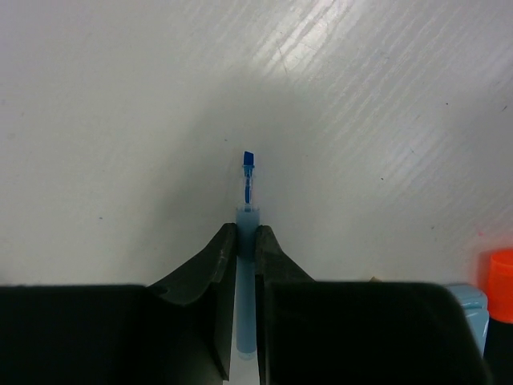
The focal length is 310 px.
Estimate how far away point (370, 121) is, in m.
0.139
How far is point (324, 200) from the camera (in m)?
0.150
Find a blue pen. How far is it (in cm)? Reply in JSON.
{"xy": [248, 211], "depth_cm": 14.7}
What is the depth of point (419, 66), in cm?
13.1
